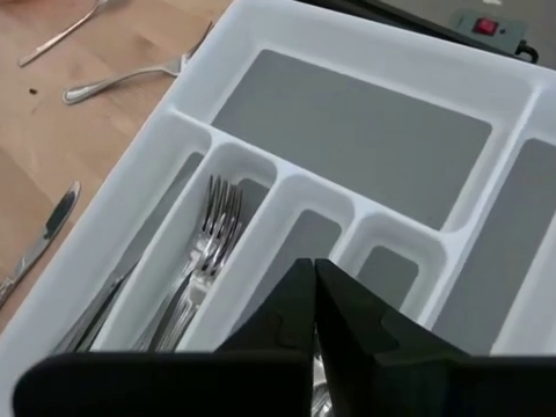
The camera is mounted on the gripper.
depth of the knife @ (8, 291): 33.0cm.
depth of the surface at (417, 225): 23.2cm.
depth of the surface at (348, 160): 29.3cm.
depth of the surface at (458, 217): 25.7cm.
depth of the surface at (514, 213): 25.1cm.
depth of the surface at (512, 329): 22.3cm.
